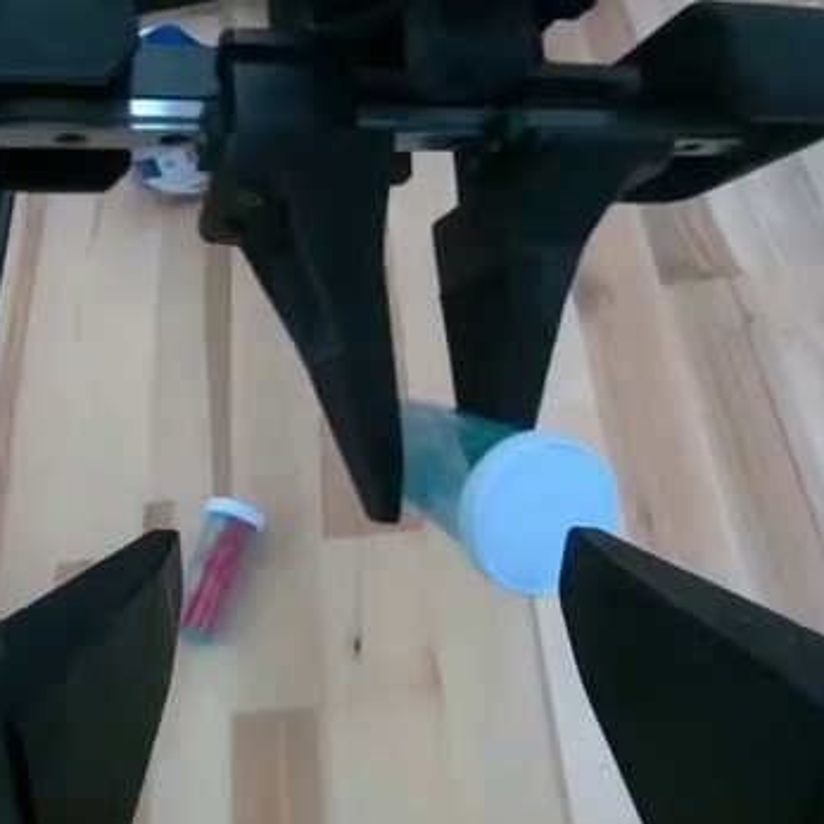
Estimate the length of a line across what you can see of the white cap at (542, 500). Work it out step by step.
Actual size ≈ 2.7 cm
Opposite edges: (479, 567), (591, 451)
Size in the image = √((591 − 479)² + (567 − 451)²) = 161 px
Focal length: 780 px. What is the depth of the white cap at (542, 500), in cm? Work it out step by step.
Depth = focal length × actual size ÷ size in the image = 780 × 2.7 ÷ 161 = 13.1 cm
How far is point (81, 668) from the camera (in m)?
0.07
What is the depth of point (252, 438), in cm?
38.6
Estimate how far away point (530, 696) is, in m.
0.31
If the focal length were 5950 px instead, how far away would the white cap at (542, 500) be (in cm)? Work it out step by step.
Depth = focal length × actual size ÷ size in the image = 5950 × 2.7 ÷ 161 = 99.8 cm
